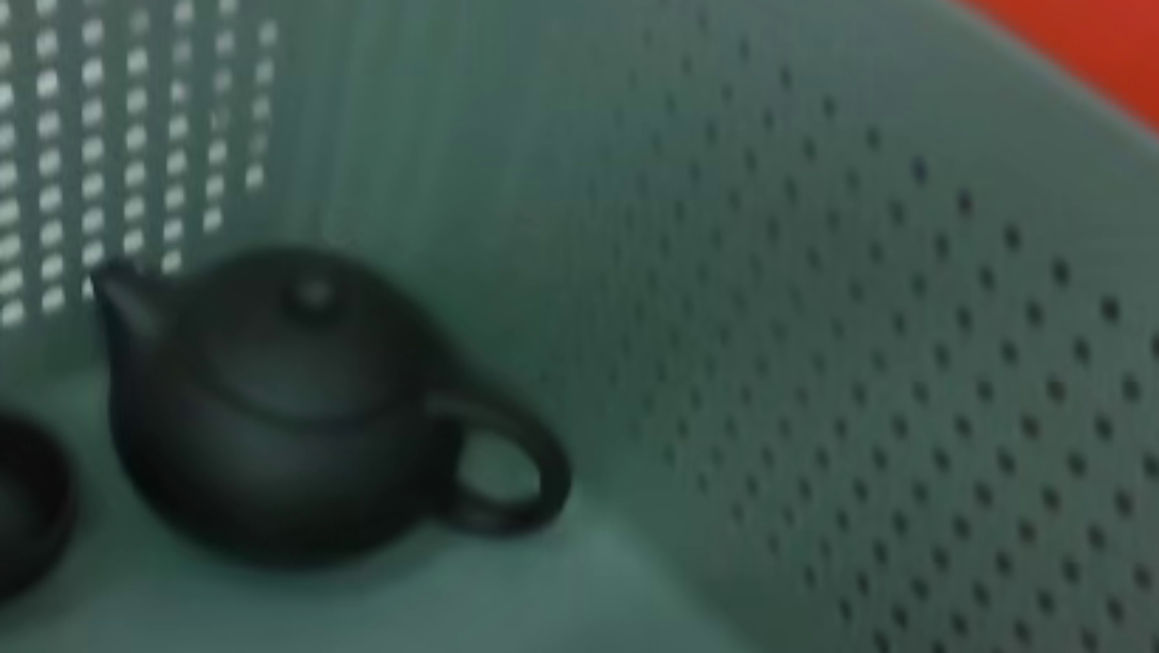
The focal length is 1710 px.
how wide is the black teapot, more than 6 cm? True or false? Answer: True
